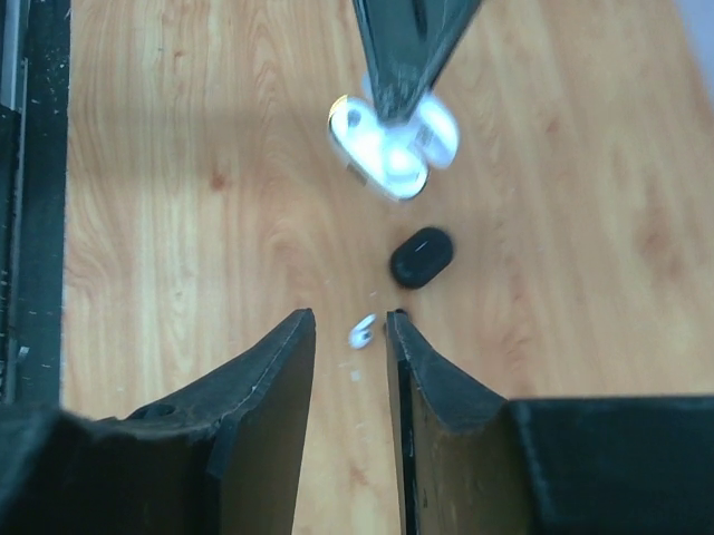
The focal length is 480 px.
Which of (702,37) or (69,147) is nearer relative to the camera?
(69,147)

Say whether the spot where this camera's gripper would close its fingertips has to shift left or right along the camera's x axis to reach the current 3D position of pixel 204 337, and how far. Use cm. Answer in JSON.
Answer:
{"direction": "left", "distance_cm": 11.5}

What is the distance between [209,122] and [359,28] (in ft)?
0.90

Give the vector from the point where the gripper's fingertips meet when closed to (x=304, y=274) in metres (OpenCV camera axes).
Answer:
(-0.042, -0.011, 0.252)

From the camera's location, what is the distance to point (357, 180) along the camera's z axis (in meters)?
0.44

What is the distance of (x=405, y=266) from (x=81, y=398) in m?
0.26

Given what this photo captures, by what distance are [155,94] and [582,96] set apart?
1.463 feet

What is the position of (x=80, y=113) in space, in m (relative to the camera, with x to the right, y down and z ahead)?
(-0.229, -0.128, 0.400)

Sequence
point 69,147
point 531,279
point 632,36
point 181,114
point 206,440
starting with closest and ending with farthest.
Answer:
point 206,440 < point 69,147 < point 181,114 < point 531,279 < point 632,36

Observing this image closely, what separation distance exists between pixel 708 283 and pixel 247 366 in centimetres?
55.8

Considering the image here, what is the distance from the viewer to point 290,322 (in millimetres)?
131

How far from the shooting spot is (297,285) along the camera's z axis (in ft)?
1.30

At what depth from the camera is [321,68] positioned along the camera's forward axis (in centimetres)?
46.3

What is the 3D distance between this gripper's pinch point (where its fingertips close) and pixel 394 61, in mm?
105

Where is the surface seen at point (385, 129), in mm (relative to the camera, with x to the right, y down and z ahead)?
(12, -59, 205)

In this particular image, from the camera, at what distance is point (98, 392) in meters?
0.34

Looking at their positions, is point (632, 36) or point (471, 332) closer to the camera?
point (471, 332)

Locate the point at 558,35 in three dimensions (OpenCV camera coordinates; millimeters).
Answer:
(236, -272, 548)

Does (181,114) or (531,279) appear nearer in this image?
(181,114)

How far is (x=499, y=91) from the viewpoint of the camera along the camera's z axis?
504 mm

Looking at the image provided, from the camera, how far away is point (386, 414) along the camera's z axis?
0.38 metres

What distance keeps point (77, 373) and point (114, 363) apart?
2.4 cm

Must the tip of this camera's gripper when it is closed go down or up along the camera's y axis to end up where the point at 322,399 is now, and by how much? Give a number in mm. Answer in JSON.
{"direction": "down", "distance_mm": 86}

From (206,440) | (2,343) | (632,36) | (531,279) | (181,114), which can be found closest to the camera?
(206,440)

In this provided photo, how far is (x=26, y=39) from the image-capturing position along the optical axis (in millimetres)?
415

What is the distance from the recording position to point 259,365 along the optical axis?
0.322 feet

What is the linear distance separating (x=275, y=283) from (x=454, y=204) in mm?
185
